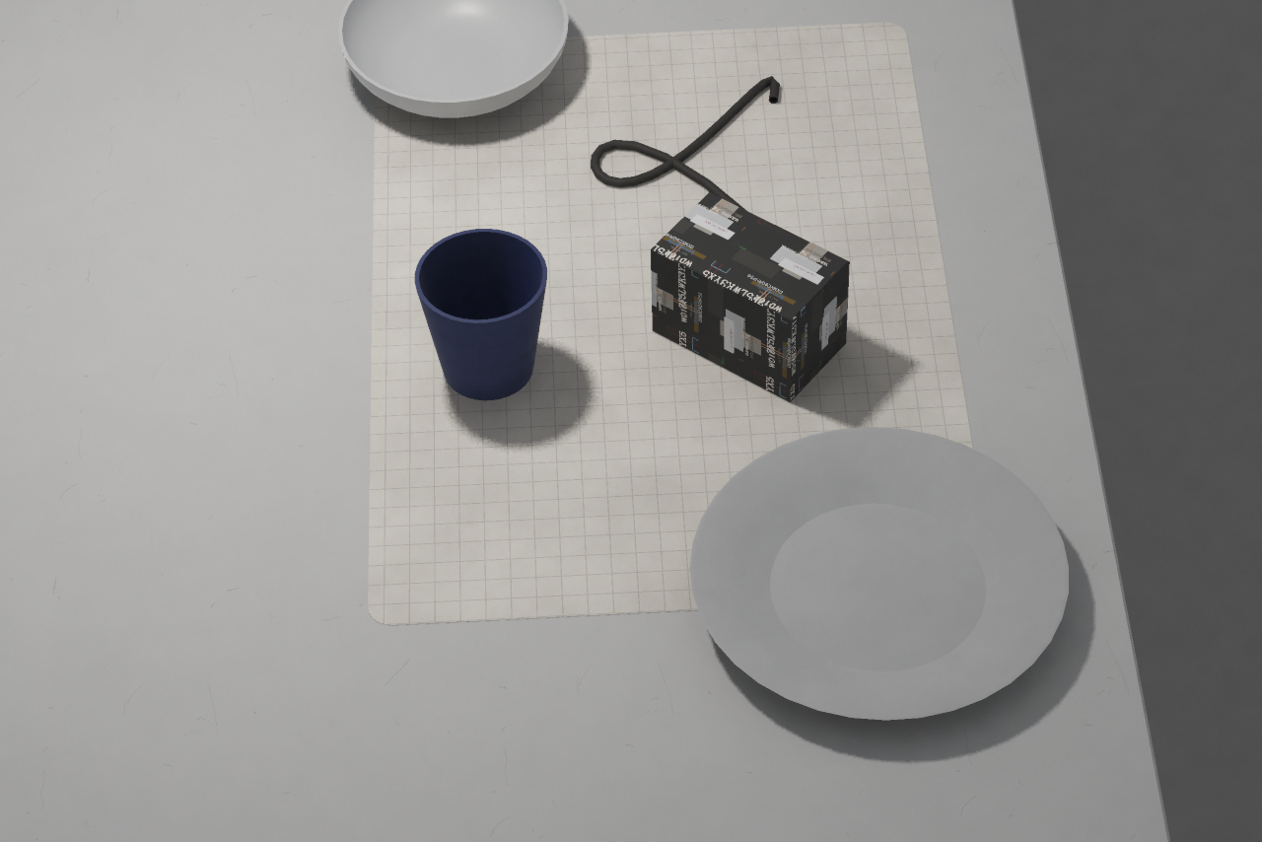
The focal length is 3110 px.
### Are the camera and the surface at (102, 270) separated by more than 0.9 m?
yes

### What distance separates the surface at (787, 698) from the camera?
1.89 m

### How far is the cup at (478, 292) from the surface at (557, 427)?
0.11 m

